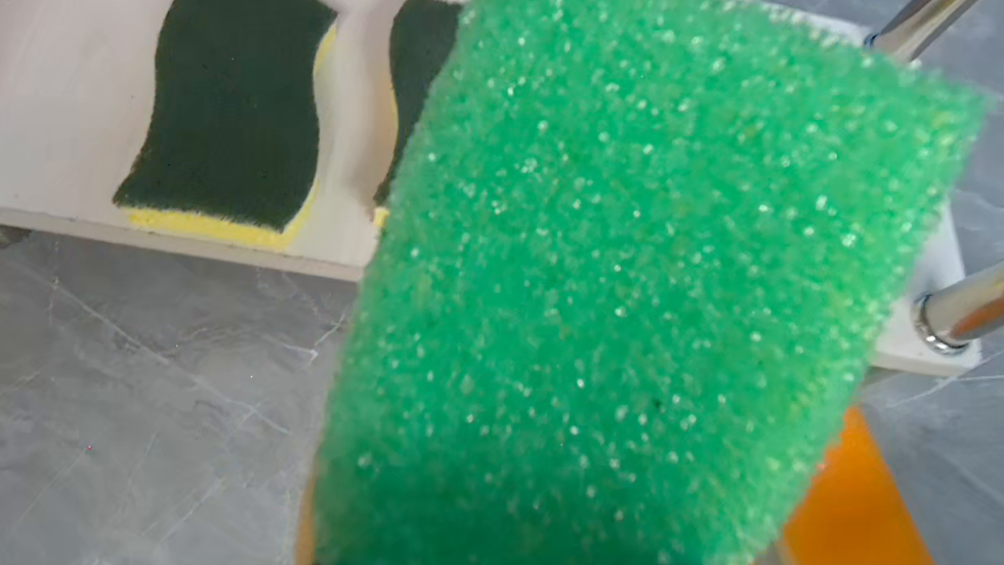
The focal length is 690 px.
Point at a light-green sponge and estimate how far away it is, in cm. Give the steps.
Location: (676, 177)
Edges: (355, 318), (794, 504)
Size in pixels = √((794 − 355)² + (504 − 318)²) = 477 px
Physical size ≈ 6.0 cm
Distance from the camera = focal length × physical size ÷ size in pixels = 690 × 6.0 ÷ 477 = 8.7 cm
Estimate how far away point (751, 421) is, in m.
0.087
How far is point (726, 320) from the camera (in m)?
0.087
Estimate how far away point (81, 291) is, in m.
0.332
